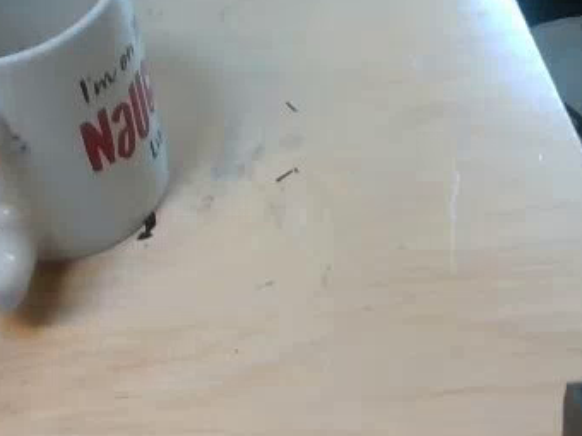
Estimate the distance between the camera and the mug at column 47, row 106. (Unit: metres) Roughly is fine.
0.32 m
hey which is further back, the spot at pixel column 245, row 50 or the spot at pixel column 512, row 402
the spot at pixel column 245, row 50
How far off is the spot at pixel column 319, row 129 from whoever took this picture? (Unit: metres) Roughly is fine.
0.41 m
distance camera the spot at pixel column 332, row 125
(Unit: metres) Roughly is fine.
0.41 m
